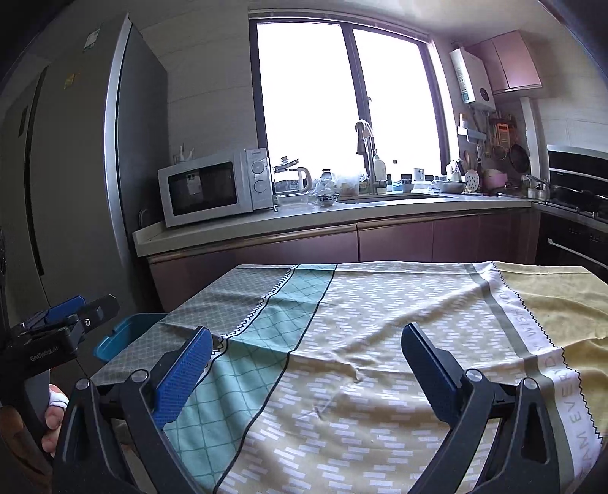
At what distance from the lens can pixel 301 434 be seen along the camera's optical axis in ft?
0.50

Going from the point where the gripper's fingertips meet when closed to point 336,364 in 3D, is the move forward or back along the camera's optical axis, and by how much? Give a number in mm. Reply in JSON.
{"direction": "forward", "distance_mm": 95}

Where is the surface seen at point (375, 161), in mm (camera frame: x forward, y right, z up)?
(1228, 405, 591)

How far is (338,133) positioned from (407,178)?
1.691 ft

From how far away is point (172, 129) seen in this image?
3.166ft

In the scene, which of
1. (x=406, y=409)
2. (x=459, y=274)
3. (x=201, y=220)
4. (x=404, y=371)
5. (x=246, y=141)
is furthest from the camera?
(x=246, y=141)

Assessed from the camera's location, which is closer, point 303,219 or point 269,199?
point 303,219

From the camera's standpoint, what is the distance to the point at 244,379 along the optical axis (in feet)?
0.72

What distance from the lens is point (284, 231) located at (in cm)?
72.3

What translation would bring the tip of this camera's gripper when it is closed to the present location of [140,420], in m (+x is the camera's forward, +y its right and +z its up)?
(-0.088, -0.048, -0.008)

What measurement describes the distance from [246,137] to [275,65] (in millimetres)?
591

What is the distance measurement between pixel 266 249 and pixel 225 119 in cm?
84.9

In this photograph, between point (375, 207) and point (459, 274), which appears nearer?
point (459, 274)

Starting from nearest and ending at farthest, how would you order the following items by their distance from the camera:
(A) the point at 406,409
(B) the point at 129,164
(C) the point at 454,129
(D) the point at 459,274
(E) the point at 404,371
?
(A) the point at 406,409 < (E) the point at 404,371 < (D) the point at 459,274 < (B) the point at 129,164 < (C) the point at 454,129

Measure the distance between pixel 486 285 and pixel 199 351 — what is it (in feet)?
1.37

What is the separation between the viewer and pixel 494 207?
2.884 ft

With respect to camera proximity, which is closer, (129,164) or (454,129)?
(129,164)

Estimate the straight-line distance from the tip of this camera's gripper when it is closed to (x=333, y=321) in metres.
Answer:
0.19

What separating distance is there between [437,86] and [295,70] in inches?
46.37

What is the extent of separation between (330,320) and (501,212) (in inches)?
48.82

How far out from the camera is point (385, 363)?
0.719 ft

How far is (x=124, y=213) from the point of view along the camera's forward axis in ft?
1.89

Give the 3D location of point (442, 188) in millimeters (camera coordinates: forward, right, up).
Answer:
(1248, 873, 474)

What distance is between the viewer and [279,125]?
121.7cm

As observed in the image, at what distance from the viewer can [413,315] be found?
281 mm

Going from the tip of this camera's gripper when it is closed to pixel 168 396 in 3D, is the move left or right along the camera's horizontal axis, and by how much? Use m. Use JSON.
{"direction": "left", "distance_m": 0.050}

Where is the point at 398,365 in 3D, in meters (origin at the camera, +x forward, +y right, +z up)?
(0.212, 0.096, -0.107)
